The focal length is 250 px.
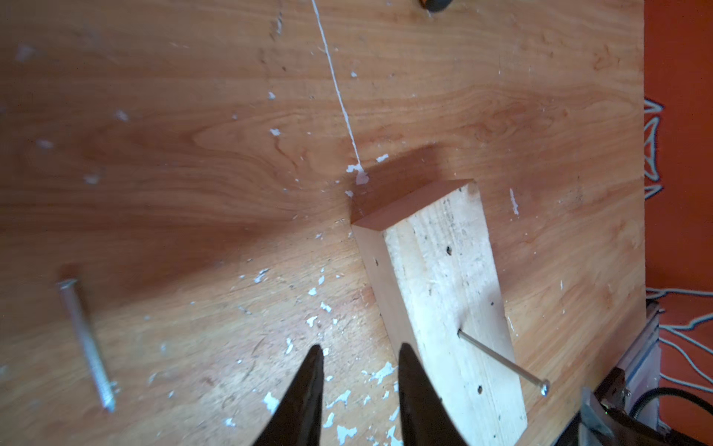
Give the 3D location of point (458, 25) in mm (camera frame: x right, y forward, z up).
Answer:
(79, 203, 145)

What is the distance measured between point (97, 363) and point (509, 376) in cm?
24.8

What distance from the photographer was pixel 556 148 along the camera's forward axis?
0.932ft

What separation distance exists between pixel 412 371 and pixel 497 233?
20.0 cm

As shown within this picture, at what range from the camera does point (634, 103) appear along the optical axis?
0.393 metres

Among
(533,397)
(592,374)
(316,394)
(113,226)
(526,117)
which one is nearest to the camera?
(316,394)

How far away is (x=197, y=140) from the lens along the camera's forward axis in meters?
0.123

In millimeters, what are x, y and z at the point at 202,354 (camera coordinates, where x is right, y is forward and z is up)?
(-81, 127, -66)

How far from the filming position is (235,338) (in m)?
0.135

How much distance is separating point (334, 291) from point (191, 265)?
3.16 inches

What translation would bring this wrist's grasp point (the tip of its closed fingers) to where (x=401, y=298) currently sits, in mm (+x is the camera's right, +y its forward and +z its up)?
(23, 44, 8)

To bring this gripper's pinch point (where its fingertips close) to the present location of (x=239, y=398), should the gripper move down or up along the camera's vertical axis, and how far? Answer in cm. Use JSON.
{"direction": "down", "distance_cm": 4.3}

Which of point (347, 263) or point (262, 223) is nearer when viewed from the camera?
point (262, 223)

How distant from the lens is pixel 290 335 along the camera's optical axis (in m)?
0.149

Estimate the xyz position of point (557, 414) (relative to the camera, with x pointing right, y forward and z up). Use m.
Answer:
(0.247, 0.313, -0.234)

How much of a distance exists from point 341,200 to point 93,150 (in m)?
0.116

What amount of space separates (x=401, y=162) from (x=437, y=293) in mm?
88

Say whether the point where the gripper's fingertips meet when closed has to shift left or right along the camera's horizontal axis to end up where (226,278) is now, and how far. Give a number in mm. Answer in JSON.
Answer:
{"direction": "left", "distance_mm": 71}

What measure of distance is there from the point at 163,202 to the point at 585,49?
0.455m

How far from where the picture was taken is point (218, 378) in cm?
13.1

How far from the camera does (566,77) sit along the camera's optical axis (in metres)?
0.288

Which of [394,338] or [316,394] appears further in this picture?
[394,338]

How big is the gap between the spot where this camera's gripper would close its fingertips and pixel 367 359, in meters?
0.091

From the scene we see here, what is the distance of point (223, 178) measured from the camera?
12.9 centimetres

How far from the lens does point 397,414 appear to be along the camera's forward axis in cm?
19.0

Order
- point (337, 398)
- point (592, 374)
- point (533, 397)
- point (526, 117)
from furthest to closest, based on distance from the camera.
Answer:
point (592, 374)
point (533, 397)
point (526, 117)
point (337, 398)

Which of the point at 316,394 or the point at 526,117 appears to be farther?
the point at 526,117
